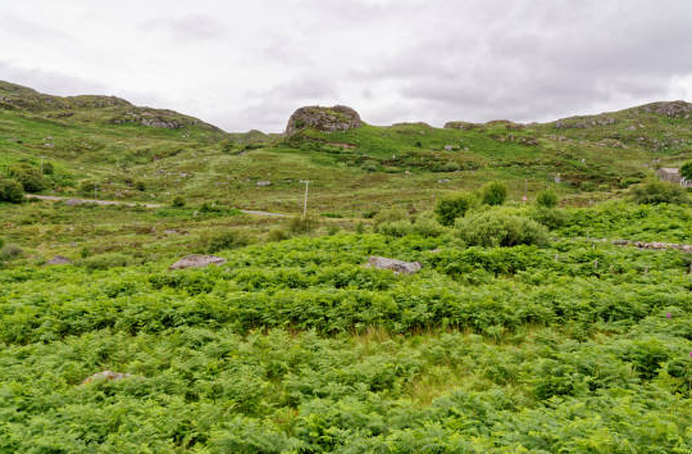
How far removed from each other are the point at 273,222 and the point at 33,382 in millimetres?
48308

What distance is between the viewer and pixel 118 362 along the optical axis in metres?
8.35

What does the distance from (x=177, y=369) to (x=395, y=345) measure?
4.81 m

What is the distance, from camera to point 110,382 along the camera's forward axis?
275 inches

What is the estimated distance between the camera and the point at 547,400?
211 inches

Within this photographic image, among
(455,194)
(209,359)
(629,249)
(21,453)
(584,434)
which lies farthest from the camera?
(455,194)

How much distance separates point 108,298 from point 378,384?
33.0ft

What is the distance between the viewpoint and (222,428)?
560 centimetres

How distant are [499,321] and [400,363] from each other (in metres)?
3.45

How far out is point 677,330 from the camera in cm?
718

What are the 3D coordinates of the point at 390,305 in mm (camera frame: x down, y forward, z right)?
(2286, 9999, 1302)

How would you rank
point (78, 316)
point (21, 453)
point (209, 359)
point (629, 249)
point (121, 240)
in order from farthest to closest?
point (121, 240), point (629, 249), point (78, 316), point (209, 359), point (21, 453)

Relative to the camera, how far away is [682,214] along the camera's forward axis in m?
19.7

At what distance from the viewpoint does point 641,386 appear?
5.38m

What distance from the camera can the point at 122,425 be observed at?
557 centimetres

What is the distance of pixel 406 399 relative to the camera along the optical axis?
20.0 feet

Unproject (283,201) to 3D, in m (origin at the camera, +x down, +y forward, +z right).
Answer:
(-5.57, 77.90, -13.68)

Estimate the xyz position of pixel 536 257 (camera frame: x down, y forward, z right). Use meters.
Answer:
(1.28, 14.28, 8.10)

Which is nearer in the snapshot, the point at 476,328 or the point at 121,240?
the point at 476,328

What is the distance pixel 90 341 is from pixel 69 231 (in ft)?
181

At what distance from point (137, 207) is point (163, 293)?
6792 cm

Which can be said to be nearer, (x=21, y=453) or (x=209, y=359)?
(x=21, y=453)

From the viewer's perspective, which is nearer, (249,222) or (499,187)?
(499,187)
